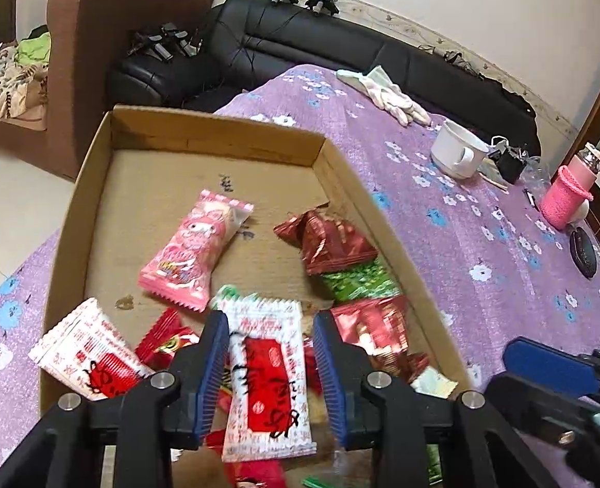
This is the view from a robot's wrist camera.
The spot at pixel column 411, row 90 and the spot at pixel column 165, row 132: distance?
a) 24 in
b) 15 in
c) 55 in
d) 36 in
c

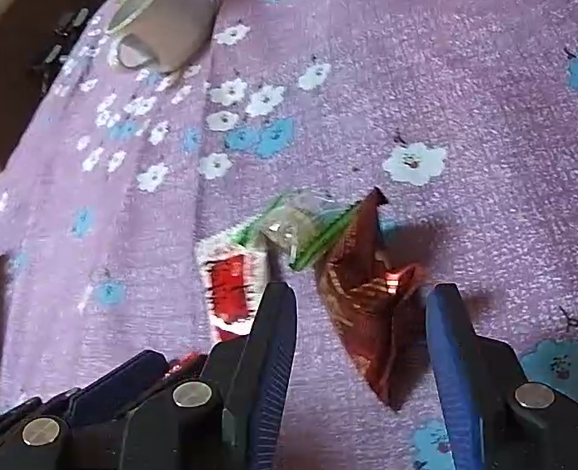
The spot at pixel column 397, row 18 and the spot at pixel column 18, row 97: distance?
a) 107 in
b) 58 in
b

